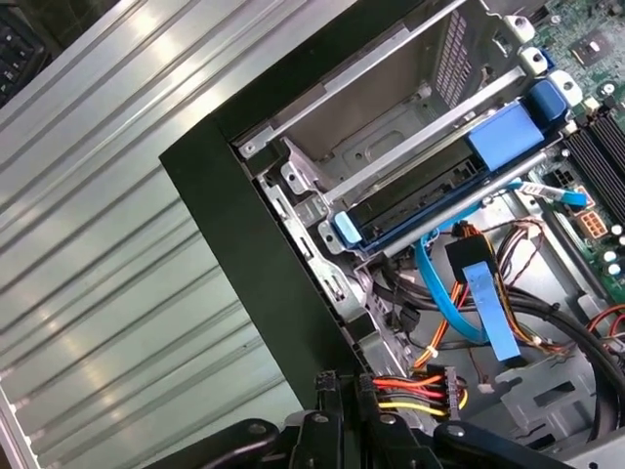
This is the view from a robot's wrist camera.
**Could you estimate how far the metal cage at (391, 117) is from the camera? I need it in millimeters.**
337 millimeters from the camera.

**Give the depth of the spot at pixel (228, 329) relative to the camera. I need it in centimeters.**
Somewhere near 37.8 centimeters.

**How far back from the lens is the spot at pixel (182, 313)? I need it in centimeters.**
Depth: 38.9 centimeters.

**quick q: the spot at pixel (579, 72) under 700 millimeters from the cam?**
yes

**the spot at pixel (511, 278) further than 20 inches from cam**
no

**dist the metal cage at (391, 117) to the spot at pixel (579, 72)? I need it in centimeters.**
About 14.5 centimeters apart.

